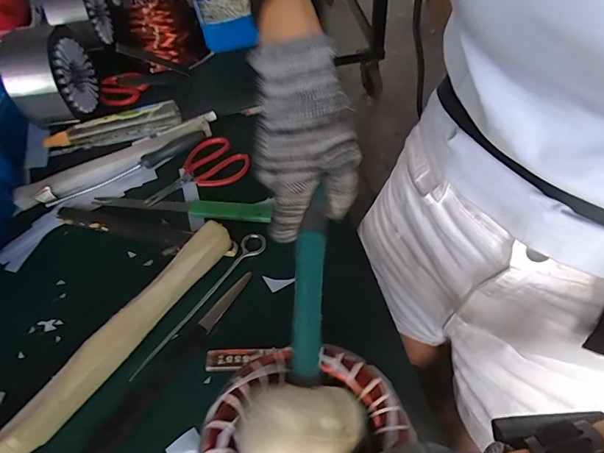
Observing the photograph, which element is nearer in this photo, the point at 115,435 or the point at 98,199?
the point at 115,435

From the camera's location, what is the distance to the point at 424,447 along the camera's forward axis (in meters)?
0.246

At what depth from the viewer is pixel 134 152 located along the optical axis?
2.047 feet

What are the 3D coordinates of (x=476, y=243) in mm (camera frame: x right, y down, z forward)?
(148, 15, 347)

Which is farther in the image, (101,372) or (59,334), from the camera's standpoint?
(59,334)

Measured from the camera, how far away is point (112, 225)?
1.788ft

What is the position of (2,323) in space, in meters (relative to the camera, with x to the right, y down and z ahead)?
(-0.348, 0.113, 0.475)

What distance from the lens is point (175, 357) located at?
1.451ft

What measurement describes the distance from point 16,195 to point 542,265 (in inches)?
25.33

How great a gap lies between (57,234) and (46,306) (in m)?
0.105

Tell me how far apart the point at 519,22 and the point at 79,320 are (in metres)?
0.509

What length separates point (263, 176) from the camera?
11.44 inches

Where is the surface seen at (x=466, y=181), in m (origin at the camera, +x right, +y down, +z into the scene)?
(0.127, -0.035, 0.315)

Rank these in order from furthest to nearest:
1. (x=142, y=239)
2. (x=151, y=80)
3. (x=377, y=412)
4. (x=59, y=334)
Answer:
1. (x=151, y=80)
2. (x=142, y=239)
3. (x=59, y=334)
4. (x=377, y=412)

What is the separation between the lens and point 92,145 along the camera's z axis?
0.645 meters

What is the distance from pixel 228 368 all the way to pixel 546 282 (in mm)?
306

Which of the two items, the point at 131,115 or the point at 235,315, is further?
the point at 131,115

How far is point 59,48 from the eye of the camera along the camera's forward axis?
0.591 m

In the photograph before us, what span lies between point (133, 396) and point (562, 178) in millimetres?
423

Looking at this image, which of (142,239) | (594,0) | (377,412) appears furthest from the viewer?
(142,239)

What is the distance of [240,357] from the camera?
0.432 metres

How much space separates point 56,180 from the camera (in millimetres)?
594

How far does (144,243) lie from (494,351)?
43.1cm
